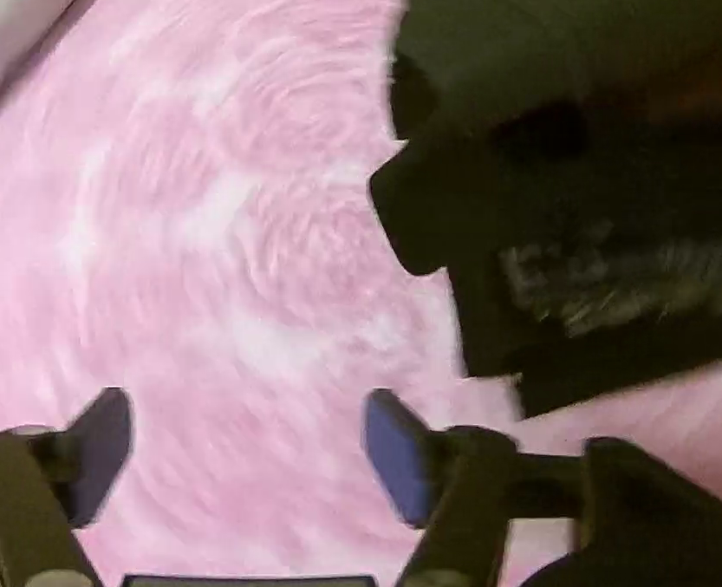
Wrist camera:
Determine whether the spot at pixel column 591, row 341 is positioned at a distance of less than 0.79 metres from the camera. Yes or no? yes
What's the depth of the spot at pixel column 608, row 431 in this frame (metres)? Roughly is fine. Reply in plain English. Approximately 0.32 metres.
State how much farther from the camera the spot at pixel column 65, row 206 is than the spot at pixel column 331, row 254. Report lengths in metres. Roughly is fine. Reply in plain English. Something like 0.09 metres.
